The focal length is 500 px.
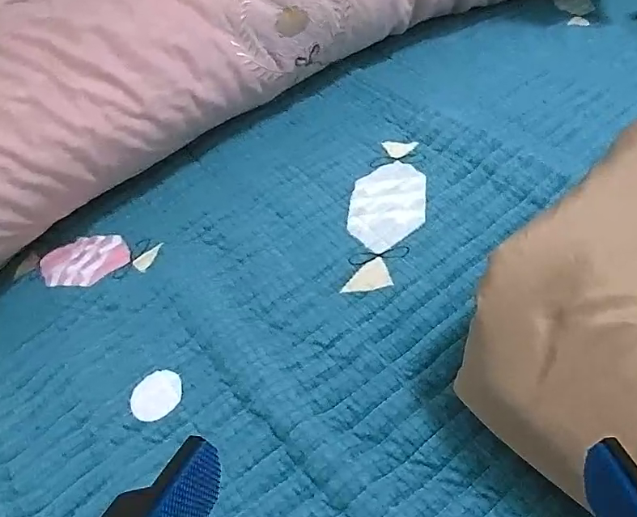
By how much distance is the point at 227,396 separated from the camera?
310 millimetres

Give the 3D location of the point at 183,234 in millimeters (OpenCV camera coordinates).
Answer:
(-117, -22, 419)

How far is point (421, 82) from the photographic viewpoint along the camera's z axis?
0.511m

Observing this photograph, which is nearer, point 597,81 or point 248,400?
point 248,400

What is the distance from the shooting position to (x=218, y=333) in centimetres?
34.3

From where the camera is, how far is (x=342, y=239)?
1.248 feet

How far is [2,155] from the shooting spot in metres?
0.377

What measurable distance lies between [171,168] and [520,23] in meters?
0.474

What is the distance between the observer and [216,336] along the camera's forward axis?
0.341 m

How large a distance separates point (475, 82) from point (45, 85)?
1.414ft

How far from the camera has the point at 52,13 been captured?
0.404 metres

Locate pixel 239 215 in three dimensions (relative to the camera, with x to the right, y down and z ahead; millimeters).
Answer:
(-67, -37, 419)

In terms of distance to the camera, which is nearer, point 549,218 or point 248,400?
point 549,218

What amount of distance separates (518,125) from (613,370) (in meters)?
0.316

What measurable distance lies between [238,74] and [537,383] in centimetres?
36.6

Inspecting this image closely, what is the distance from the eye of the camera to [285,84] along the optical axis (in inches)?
18.98

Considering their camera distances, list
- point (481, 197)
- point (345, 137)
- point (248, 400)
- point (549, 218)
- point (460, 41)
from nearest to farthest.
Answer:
point (549, 218), point (248, 400), point (481, 197), point (345, 137), point (460, 41)

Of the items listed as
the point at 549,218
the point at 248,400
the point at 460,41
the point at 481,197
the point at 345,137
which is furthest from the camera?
the point at 460,41

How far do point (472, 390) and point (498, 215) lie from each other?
0.575 ft

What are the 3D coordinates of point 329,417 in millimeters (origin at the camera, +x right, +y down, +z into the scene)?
(5, 94, 287)

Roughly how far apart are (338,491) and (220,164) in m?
0.326

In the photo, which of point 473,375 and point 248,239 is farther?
point 248,239

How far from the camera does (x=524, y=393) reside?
20.8 centimetres
